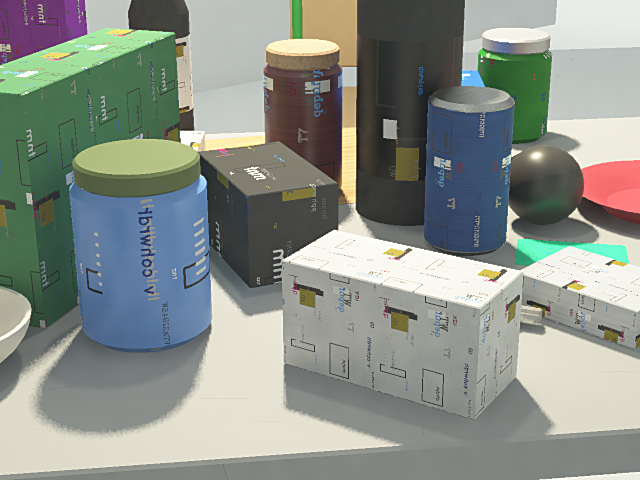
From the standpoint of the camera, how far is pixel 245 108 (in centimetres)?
466.0

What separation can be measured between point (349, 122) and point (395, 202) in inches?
72.29

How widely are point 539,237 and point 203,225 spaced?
0.319 m

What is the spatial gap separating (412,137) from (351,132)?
296 millimetres

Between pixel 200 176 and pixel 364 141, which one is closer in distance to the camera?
pixel 200 176

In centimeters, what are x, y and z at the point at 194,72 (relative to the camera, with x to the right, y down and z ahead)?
(-54.6, -72.9, 487.5)

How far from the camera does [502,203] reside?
2.862 feet

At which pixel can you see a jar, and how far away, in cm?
(519, 76), 113.1 cm

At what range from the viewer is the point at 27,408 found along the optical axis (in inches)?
26.13

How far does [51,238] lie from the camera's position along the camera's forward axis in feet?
2.474

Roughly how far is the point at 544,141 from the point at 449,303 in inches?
22.82

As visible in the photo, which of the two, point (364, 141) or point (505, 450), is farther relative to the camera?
point (364, 141)

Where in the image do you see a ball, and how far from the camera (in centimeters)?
(545,184), 90.4 centimeters

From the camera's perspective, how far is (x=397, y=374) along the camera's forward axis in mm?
668

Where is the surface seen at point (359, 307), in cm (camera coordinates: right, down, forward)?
(2.4, 4.0, 66.7)

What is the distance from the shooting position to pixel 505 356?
672mm

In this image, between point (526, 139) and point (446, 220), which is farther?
point (526, 139)

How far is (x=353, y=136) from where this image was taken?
1.190 meters

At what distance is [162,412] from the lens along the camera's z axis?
659 millimetres
